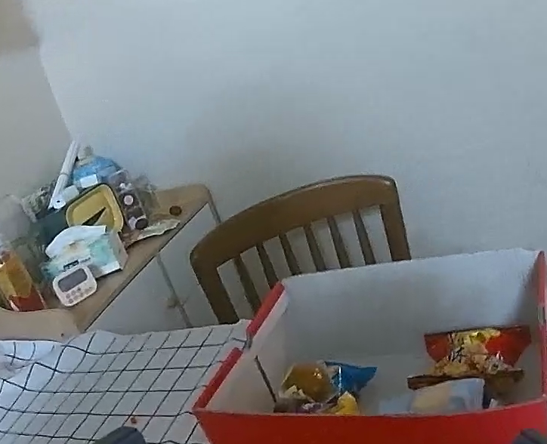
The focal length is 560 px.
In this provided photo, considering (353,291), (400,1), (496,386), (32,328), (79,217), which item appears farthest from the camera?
(79,217)

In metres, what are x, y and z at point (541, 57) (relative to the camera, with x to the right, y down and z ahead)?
(0.559, -0.372, 1.078)

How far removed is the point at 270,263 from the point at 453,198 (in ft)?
1.49

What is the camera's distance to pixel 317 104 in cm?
127.9

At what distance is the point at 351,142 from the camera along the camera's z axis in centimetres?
129.0

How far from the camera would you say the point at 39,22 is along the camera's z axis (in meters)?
1.38

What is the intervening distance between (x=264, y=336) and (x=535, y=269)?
27.3 centimetres

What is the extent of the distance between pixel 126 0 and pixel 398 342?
111.7cm

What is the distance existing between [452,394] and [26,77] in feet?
4.44

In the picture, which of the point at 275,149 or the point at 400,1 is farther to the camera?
the point at 275,149

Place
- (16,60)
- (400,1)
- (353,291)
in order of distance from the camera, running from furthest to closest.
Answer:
(16,60) → (400,1) → (353,291)

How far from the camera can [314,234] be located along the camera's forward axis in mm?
1220

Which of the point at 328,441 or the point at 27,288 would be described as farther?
the point at 27,288

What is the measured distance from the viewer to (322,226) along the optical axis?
4.037ft

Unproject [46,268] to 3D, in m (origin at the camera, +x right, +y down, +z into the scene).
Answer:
(-0.468, 0.083, 1.091)

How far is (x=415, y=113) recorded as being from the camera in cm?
121.7

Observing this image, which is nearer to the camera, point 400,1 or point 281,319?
point 281,319

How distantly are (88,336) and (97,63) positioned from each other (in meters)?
0.81

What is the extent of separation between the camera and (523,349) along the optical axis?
485mm

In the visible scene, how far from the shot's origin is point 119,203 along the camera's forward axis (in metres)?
1.35

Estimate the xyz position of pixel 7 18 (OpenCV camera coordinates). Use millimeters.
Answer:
(-710, -557, 1312)

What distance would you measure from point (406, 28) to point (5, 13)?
1.01 metres

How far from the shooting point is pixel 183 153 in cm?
143.1
